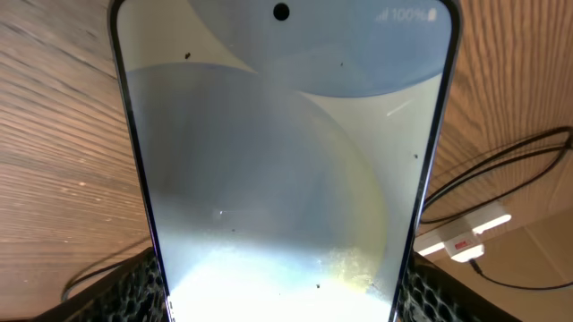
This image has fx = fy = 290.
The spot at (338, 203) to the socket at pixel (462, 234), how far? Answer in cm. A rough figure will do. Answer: The estimated distance from the socket at pixel (462, 234) to the spot at (338, 203) is 47 centimeters.
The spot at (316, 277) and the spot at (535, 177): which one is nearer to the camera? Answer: Weighing the spot at (316, 277) against the spot at (535, 177) for camera distance, the nearer is the spot at (316, 277).
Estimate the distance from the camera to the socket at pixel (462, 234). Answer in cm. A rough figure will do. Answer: The camera sees the socket at pixel (462, 234) at a depth of 45 centimeters.
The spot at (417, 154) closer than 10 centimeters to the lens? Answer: Yes.
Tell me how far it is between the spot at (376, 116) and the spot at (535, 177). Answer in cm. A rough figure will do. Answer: The vector from the spot at (376, 116) to the spot at (535, 177) has a length of 46 centimeters.
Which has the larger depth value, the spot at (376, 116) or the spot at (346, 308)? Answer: Out of the spot at (376, 116) and the spot at (346, 308), the one further from the camera is the spot at (346, 308).
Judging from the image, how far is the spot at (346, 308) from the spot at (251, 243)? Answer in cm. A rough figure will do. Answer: The vector from the spot at (346, 308) to the spot at (251, 243) has a length of 4 centimeters.
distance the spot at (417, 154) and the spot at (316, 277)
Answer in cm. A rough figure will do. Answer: The spot at (316, 277) lies at a distance from the spot at (417, 154) of about 5 centimeters.
